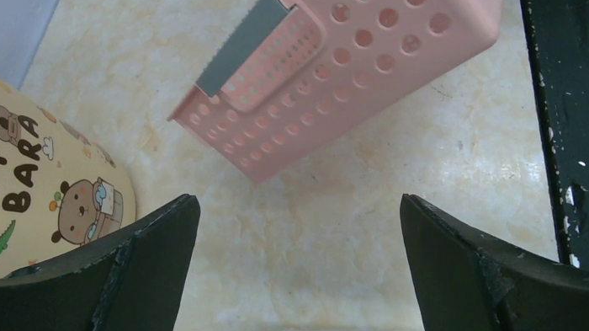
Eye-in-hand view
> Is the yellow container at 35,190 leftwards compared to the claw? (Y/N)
Y.
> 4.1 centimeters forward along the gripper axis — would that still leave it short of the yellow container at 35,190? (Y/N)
Y.
